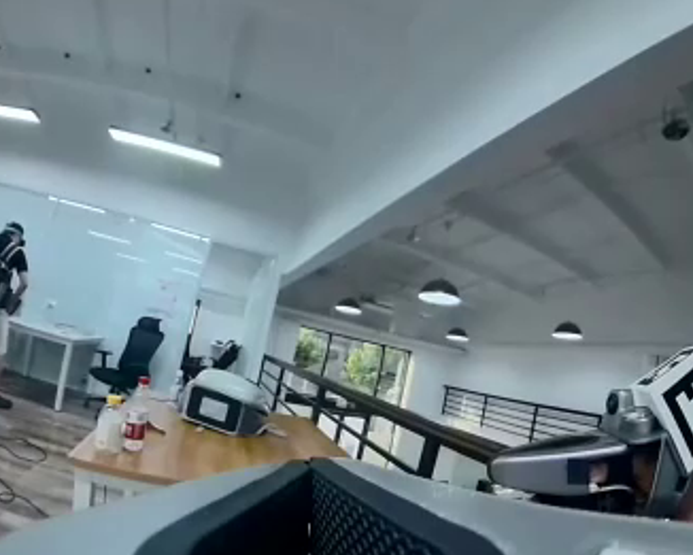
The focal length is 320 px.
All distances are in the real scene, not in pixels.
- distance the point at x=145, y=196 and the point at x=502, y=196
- 499 cm
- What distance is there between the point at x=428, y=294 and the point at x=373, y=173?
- 212 cm
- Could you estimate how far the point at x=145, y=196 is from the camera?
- 388 cm
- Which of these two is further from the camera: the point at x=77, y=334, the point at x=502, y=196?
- the point at x=502, y=196
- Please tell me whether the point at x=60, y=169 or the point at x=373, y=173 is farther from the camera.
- the point at x=60, y=169
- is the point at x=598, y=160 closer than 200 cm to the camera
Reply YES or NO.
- NO
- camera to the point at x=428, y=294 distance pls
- 409 cm
